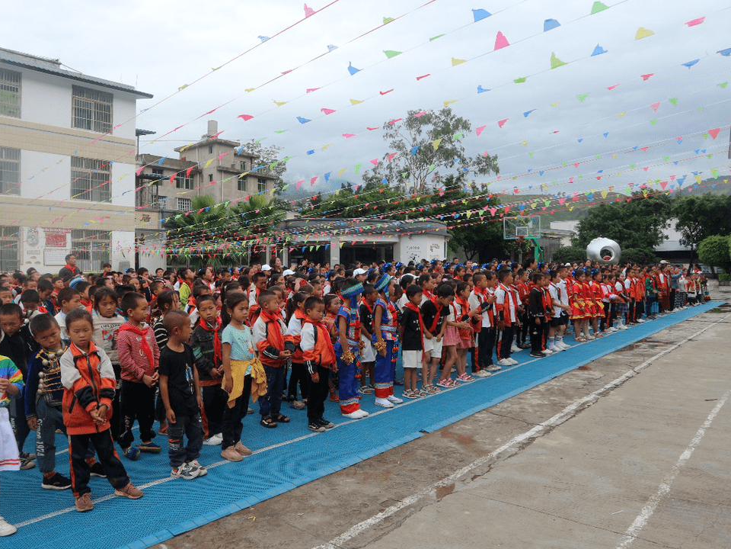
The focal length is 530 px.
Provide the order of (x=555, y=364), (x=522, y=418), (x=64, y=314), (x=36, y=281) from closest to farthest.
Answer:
1. (x=64, y=314)
2. (x=522, y=418)
3. (x=36, y=281)
4. (x=555, y=364)

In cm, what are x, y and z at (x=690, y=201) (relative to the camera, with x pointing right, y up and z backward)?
(2657, 595, -4435)

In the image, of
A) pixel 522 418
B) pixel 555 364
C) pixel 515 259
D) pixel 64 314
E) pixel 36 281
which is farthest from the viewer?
pixel 515 259

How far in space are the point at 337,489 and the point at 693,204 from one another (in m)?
48.5

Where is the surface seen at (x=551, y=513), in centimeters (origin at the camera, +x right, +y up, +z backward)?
(133, -170, -384)

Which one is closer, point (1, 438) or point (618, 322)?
point (1, 438)

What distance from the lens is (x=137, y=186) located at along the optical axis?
2941 centimetres

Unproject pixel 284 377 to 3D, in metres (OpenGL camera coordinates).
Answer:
(-1.00, -1.26, -6.49)

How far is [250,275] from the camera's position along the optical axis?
9.62m

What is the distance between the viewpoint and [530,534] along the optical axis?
3525mm

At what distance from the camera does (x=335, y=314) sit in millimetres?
6149

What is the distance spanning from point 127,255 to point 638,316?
17.8 m

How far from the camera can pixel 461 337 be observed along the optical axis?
7.86m

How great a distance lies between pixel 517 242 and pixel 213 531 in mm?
34938

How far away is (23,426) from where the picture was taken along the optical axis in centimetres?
457

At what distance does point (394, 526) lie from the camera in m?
3.65

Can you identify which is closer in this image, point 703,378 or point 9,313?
point 9,313

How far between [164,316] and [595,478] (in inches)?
149

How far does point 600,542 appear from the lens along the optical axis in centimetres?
344

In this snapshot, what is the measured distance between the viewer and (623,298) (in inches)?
571

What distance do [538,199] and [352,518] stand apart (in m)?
19.0

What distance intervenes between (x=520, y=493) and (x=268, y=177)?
36992 millimetres

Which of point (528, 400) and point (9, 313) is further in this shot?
point (528, 400)
